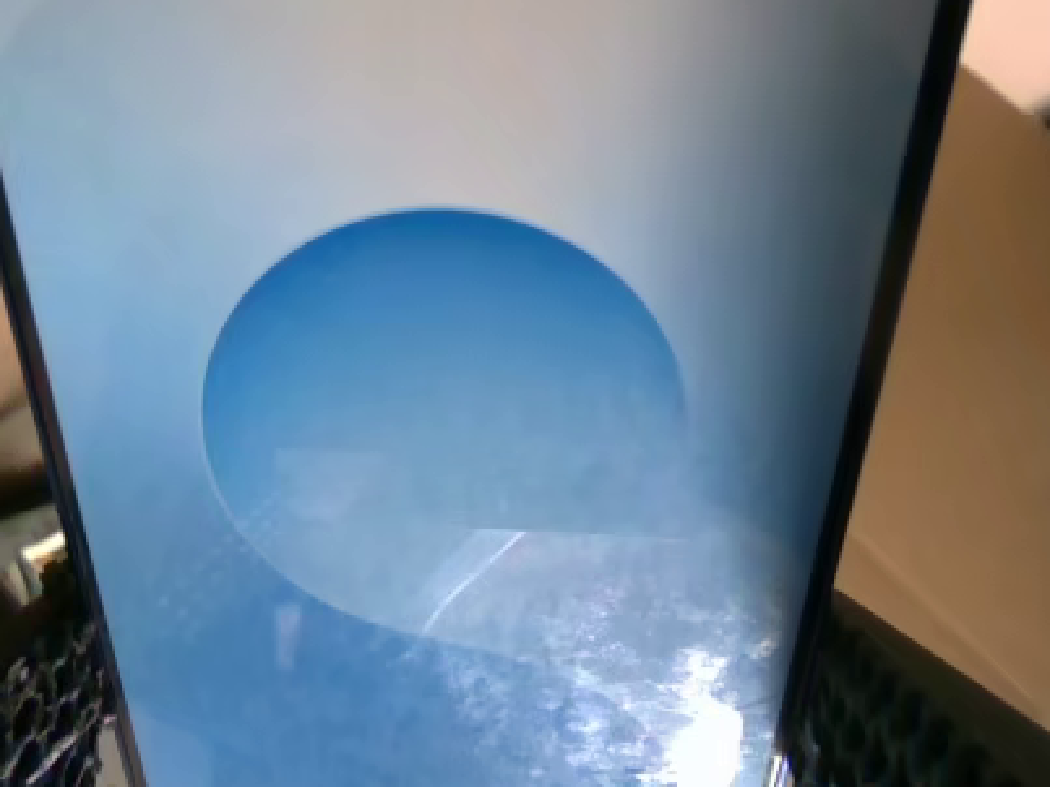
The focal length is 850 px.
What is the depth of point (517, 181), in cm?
6.9
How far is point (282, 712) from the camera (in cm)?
9.3
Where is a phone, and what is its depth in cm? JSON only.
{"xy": [452, 139], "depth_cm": 6.8}
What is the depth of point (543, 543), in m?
0.083
